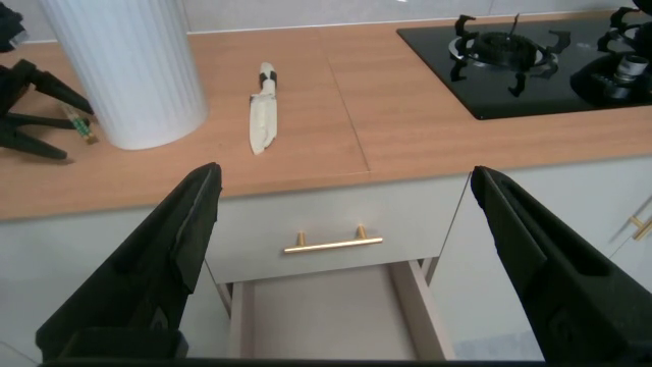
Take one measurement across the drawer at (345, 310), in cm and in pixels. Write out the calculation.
Actual size ~ 29.5 cm
Opposite edges: (231, 310), (435, 310)
Size in pixels = 435 - 231 = 204 px
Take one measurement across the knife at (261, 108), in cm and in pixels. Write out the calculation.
Actual size ~ 3.3 cm
Opposite edges: (251, 108), (276, 108)
Size in pixels = 276 - 251 = 25 px
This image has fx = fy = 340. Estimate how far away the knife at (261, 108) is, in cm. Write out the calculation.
Distance from the camera = focal length * actual size / size in pixels = 340 * 3.3 / 25 = 44.9 cm
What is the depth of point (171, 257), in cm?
9.0
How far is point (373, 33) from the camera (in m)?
0.681
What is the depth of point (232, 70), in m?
0.553
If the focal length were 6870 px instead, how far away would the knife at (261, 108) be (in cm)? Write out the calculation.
Distance from the camera = focal length * actual size / size in pixels = 6870 * 3.3 / 25 = 906.8 cm
